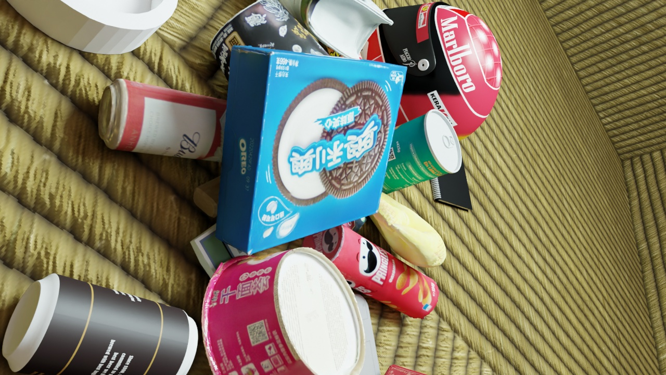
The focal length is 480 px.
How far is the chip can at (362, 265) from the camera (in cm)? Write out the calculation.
Edge pixels: (313, 234), (433, 309)
Real span across the view ≈ 20.1 cm
Span in pixels = √((433 - 313)² + (309 - 234)²) = 142 px
Depth = focal length × real span / span in pixels = 480 × 20.1 / 142 = 67.9 cm
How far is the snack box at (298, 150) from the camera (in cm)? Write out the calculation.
Edge pixels: (249, 46), (249, 254)
Real span across the view ≈ 23.3 cm
Span in pixels = 254 - 46 = 208 px
Depth = focal length × real span / span in pixels = 480 × 23.3 / 208 = 53.8 cm
